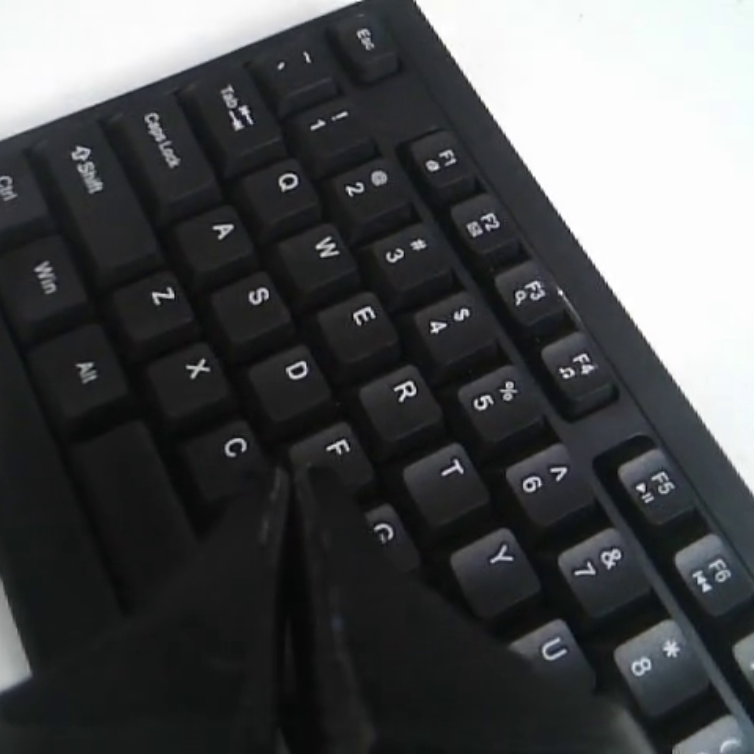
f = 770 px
In the wrist cam, what up/down offset separates the end effector's pointing axis from the keyboard at x=252, y=299? Reply in plain English. The up/down offset of the keyboard at x=252, y=299 from the tool axis, in the gripper's own frame, is 2.4 cm up.
What lateral offset separates the keyboard at x=252, y=299 from the gripper's fingertips? Reply in plain English. For the fingers to line up with the keyboard at x=252, y=299, the hand should shift 0.7 cm to the left.
Robot, how far forward along the gripper's axis is the keyboard at x=252, y=299 from your fingertips? Reply in plain English. The fingertips would draw level with the keyboard at x=252, y=299 after a forward move of 6.2 cm.
